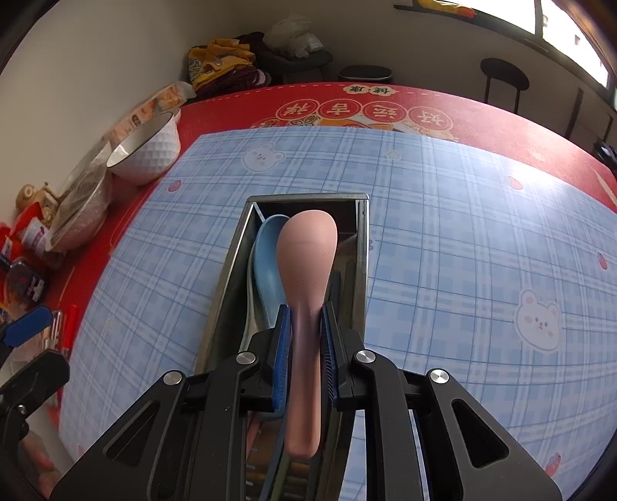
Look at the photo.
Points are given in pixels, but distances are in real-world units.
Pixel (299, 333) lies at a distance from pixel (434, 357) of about 10 cm.
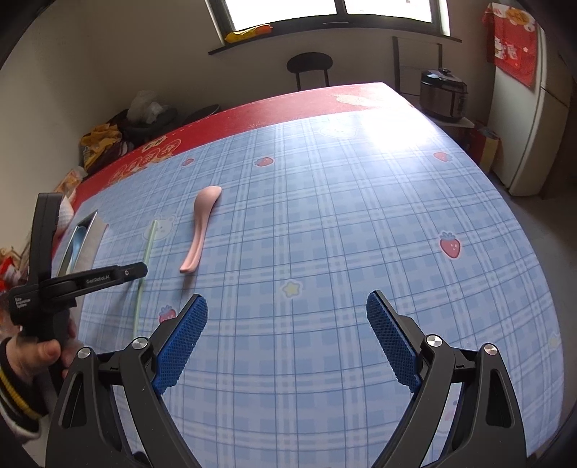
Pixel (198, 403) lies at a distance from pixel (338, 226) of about 21 cm.
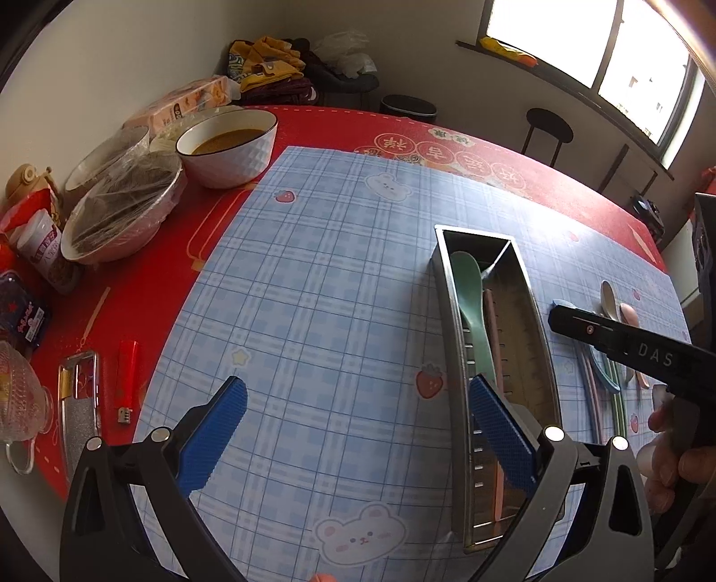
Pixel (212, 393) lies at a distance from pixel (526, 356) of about 28 cm.
